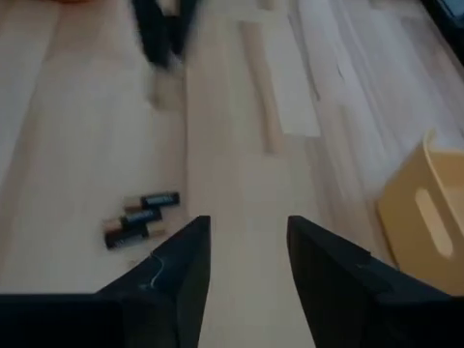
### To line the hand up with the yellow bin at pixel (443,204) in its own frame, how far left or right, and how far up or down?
13.6 centimetres to the right, 3.3 centimetres down

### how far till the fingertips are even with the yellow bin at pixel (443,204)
approx. 8.8 centimetres

